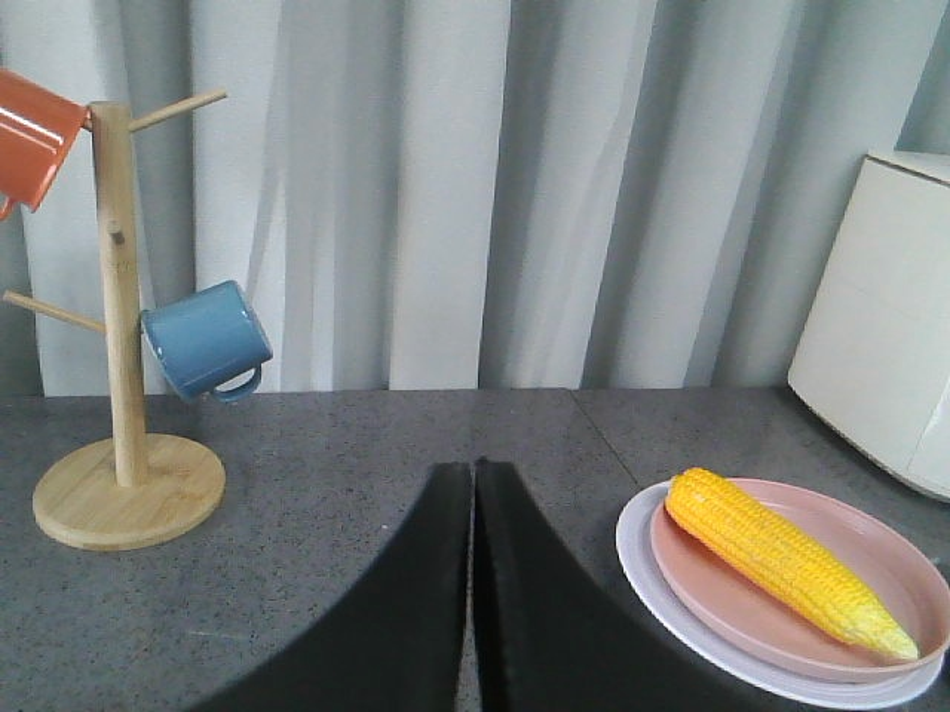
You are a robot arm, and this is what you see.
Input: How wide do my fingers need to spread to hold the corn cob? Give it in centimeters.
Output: ~5.0 cm
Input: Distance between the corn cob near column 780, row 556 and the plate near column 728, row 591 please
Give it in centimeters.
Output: ~4.4 cm
